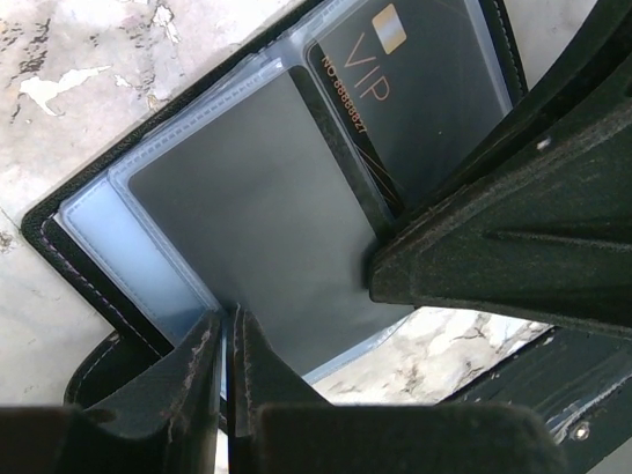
Horizontally in the image, the grey credit card seen at x=245, y=197 is, relative to the dark credit card seen at x=399, y=67, to the left.
The side of the image the dark credit card seen at x=399, y=67 must move toward to reach the card holder seen at x=112, y=200 is the left.
the on-screen vertical direction for getting the card holder seen at x=112, y=200 to the dark credit card seen at x=399, y=67 is up
The way the dark credit card seen at x=399, y=67 must go, vertically in the frame, to land at the grey credit card seen at x=245, y=197 is down.
